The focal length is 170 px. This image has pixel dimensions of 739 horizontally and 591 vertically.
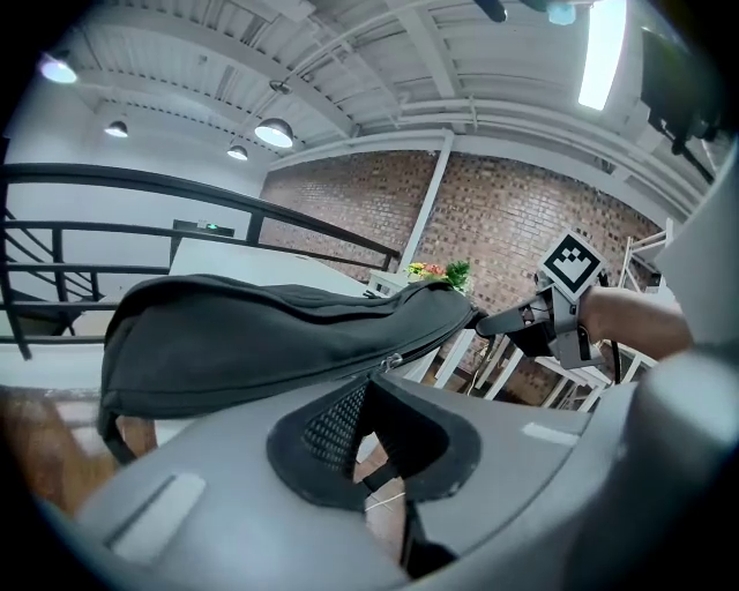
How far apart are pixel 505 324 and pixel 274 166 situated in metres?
6.341

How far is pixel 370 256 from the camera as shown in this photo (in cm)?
232.9

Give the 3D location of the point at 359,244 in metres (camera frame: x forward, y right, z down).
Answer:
(1.485, -0.086, -0.411)

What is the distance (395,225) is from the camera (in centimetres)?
210.9

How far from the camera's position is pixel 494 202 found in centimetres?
144.1

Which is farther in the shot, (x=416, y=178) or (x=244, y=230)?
(x=244, y=230)

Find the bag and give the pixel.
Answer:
(255, 336)

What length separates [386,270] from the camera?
1.972m

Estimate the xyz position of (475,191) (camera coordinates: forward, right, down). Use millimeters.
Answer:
(1545, 1126, -1071)

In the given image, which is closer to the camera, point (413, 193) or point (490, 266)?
point (490, 266)

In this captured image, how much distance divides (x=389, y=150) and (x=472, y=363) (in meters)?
2.966

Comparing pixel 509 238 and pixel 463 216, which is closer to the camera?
pixel 509 238

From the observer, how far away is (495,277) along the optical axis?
1475mm

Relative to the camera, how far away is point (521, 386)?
1.270m

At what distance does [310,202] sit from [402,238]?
222.8cm

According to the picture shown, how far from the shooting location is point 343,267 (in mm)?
2572

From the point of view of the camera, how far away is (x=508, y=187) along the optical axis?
1343mm

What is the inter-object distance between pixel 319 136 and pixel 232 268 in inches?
173.07
